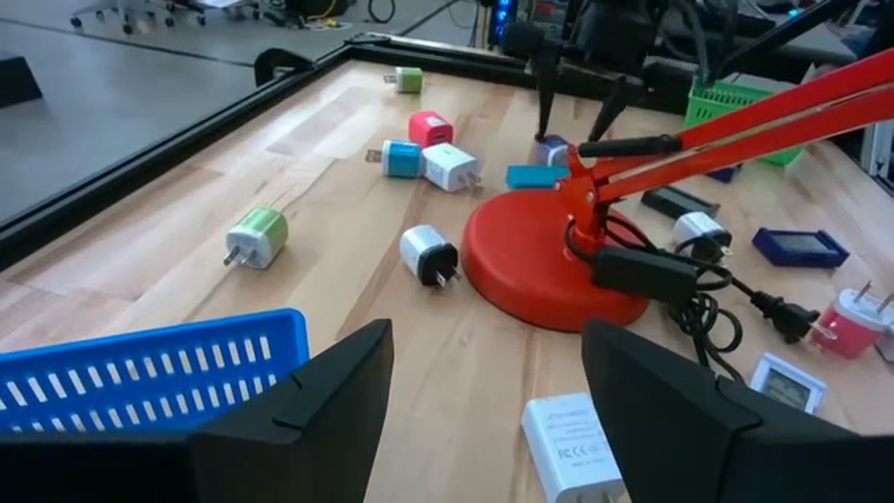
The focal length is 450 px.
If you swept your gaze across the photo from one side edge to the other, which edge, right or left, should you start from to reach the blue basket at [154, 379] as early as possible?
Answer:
Left
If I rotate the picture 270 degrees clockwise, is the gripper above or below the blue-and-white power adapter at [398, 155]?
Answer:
Above
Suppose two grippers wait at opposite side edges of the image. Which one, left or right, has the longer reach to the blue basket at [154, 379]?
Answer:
Right
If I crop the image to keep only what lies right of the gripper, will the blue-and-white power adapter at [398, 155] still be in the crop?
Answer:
No
